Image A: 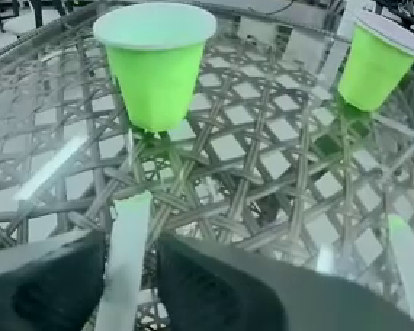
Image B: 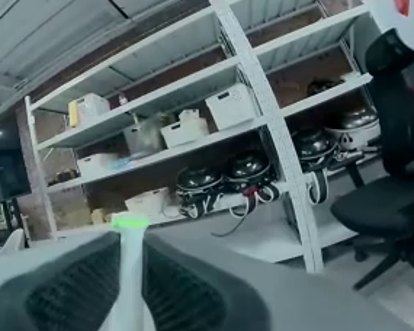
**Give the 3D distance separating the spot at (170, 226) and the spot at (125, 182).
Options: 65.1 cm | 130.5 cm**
65.1 cm

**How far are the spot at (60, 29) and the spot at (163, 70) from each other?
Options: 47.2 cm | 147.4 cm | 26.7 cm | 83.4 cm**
147.4 cm

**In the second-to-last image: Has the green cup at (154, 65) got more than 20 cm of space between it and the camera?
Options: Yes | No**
No

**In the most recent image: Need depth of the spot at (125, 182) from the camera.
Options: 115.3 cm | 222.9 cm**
222.9 cm

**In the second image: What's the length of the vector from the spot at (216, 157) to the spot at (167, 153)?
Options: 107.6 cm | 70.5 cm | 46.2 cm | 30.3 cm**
70.5 cm

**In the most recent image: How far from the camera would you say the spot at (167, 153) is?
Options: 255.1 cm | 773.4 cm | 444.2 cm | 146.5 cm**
146.5 cm

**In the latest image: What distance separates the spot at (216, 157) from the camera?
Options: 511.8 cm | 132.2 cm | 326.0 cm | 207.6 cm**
207.6 cm

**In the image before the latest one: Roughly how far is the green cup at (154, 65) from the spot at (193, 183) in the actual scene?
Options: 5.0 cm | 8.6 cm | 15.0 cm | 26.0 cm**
8.6 cm

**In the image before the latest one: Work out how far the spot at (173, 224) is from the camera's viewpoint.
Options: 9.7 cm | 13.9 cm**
13.9 cm

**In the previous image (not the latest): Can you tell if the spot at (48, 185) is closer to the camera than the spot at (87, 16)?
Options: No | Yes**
Yes

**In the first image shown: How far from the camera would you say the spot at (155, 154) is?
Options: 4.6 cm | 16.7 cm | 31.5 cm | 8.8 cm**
16.7 cm

